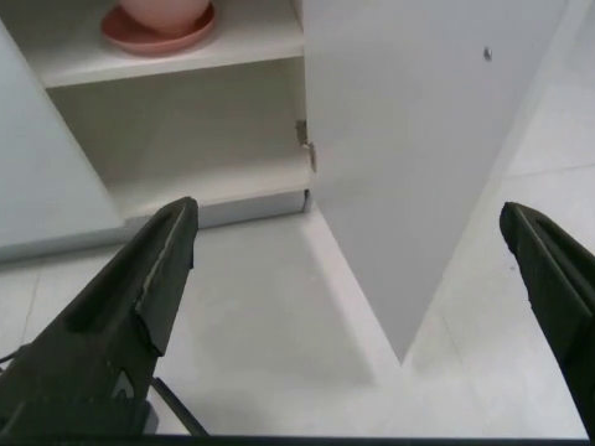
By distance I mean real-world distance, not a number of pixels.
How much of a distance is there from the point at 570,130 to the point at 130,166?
1.09m

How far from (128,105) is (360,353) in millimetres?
771

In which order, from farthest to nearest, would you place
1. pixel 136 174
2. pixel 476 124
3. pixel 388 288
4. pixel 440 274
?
pixel 136 174 > pixel 388 288 > pixel 440 274 > pixel 476 124

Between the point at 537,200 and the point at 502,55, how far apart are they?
789mm

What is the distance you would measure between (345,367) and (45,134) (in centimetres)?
61.0

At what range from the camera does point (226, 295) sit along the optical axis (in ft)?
2.67

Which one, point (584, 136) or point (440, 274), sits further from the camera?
point (584, 136)

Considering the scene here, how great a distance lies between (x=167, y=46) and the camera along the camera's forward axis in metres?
0.59

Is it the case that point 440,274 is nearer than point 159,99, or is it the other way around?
point 440,274

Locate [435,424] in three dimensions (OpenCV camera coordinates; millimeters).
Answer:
(227, 332, 648)

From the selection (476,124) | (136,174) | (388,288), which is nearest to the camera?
(476,124)

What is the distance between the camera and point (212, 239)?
894mm

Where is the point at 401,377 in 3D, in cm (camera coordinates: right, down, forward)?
(18.1, 27.1, 69.6)

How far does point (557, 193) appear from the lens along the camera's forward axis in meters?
0.91

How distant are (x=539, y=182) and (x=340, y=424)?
0.72 meters

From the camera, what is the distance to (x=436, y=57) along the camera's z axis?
0.30m

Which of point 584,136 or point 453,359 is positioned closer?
point 453,359

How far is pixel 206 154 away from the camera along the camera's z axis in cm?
87.4

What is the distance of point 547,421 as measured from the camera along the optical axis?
0.64m

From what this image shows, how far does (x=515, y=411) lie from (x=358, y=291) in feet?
1.10

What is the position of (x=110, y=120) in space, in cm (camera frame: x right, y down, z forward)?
(-42.9, -23.5, 94.8)

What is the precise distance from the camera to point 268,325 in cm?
77.0

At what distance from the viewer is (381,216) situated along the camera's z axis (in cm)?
50.5
